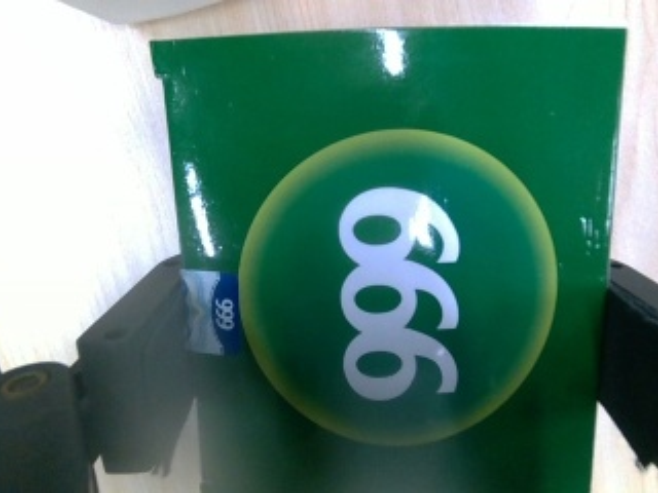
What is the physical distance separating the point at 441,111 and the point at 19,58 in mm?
167

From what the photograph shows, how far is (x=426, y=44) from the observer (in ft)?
0.23

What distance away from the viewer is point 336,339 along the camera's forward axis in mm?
78

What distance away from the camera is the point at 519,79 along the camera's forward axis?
6.9cm

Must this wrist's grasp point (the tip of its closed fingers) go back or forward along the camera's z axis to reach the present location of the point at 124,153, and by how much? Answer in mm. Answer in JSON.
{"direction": "forward", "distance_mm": 56}

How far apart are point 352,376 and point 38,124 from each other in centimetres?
16.0

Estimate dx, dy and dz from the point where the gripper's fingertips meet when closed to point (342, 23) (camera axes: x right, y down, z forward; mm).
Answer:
(-8, -83, 41)

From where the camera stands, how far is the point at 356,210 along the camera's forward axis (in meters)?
0.07

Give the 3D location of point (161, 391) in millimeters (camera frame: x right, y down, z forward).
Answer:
(-28, 24, 75)

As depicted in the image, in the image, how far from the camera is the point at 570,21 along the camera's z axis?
0.480 feet

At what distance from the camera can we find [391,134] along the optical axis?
0.236ft

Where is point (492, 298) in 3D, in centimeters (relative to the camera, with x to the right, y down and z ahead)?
(2.8, 0.9, 7.5)

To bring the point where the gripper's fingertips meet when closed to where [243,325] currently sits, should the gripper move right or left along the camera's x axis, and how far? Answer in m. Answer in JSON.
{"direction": "left", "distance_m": 0.028}

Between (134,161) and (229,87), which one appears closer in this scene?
(229,87)

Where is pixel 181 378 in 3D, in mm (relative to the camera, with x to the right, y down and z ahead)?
(-27, 24, 82)

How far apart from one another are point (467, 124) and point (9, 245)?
0.613 feet

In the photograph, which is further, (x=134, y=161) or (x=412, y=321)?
(x=134, y=161)

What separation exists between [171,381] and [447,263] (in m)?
0.05

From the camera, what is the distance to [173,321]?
79 millimetres

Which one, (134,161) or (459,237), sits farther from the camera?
(134,161)

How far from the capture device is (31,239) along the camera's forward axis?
0.590ft

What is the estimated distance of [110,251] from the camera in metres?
0.18

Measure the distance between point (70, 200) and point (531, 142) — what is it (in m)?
0.17

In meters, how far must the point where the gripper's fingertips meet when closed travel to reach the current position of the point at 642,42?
0.12

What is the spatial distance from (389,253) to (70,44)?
0.502 ft
